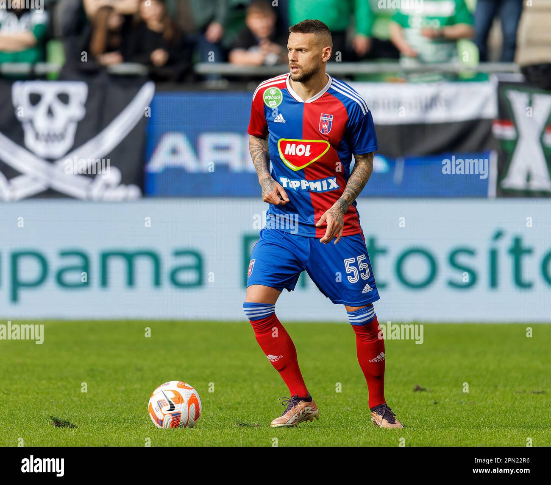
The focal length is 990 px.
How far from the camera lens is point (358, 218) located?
656 cm

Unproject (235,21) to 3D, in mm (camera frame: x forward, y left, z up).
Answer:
(14156, 571, 3139)

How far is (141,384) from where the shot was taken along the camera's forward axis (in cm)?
826

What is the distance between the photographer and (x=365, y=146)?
639 centimetres

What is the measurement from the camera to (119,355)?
32.3ft

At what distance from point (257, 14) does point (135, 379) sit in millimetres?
6140

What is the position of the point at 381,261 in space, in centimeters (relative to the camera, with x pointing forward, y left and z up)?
(1199, -128, -23)

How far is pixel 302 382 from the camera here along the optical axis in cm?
657

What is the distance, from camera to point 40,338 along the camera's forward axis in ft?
35.7

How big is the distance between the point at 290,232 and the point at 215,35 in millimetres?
7482

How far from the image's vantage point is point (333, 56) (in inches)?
501

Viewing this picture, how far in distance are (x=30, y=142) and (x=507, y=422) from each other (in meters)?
7.58

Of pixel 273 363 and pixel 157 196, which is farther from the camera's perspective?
pixel 157 196

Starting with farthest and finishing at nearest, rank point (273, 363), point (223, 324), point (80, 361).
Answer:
1. point (223, 324)
2. point (80, 361)
3. point (273, 363)

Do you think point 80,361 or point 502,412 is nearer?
point 502,412

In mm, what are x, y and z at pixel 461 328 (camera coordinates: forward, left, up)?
(11703, -2194, -1008)

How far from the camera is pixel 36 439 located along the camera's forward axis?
5922 mm

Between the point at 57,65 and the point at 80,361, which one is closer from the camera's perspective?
the point at 80,361

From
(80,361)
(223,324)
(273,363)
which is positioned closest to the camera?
(273,363)

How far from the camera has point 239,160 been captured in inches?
486

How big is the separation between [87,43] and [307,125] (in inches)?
290

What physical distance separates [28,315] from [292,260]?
6347mm

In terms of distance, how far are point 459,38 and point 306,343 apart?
494 cm
